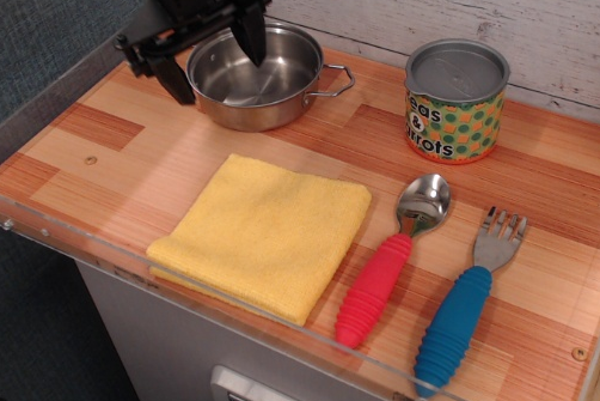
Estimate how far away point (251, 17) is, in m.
0.463
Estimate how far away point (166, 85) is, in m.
0.461
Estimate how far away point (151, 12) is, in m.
0.445
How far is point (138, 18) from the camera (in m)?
0.444
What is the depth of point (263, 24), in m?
0.473
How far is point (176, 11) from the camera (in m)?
0.431
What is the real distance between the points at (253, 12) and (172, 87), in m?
0.071
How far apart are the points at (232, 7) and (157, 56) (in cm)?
5.9
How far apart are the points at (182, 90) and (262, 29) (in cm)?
6.6
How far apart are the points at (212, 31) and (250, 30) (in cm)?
2.4
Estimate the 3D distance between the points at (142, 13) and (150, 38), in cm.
1.6
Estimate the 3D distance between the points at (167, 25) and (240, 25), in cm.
5.6
